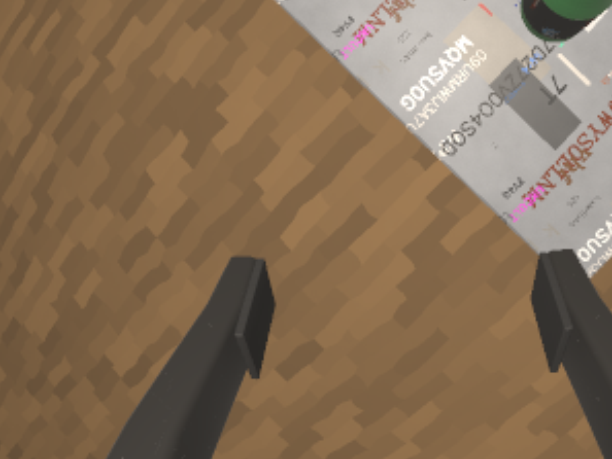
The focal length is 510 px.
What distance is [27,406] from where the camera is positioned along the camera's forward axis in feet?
4.950

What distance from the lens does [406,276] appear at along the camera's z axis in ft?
3.404

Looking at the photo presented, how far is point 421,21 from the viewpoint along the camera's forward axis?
13.73 inches

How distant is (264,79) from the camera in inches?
41.23

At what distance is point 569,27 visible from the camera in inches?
10.54

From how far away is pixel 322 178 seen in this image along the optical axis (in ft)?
3.444

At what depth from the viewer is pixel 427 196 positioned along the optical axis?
3.257 feet
